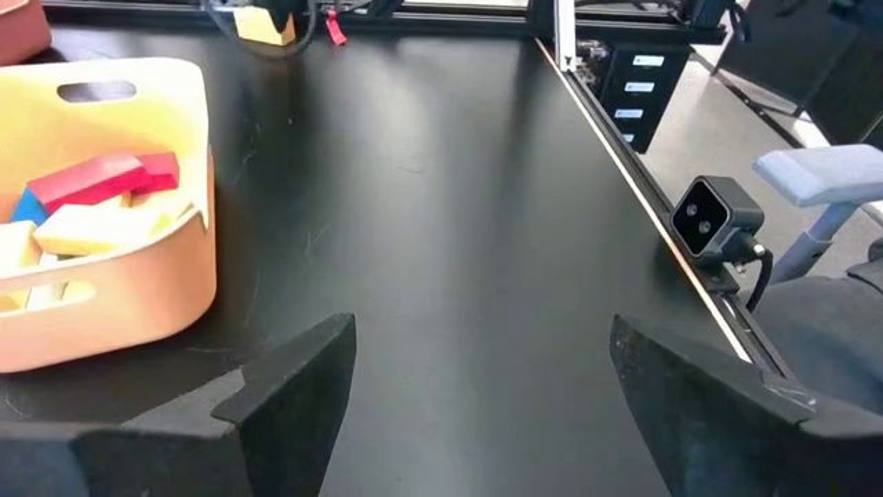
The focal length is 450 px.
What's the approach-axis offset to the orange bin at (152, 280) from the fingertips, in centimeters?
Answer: 9.0 centimeters
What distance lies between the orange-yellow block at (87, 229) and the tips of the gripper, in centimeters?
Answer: 26.3 centimeters
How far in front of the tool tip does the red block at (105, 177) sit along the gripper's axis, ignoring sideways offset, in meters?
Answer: 0.196 meters
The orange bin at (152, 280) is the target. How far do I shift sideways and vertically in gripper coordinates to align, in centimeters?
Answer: 14.5 centimeters to the left, 2.6 centimeters down
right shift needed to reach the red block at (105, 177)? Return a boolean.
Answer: false
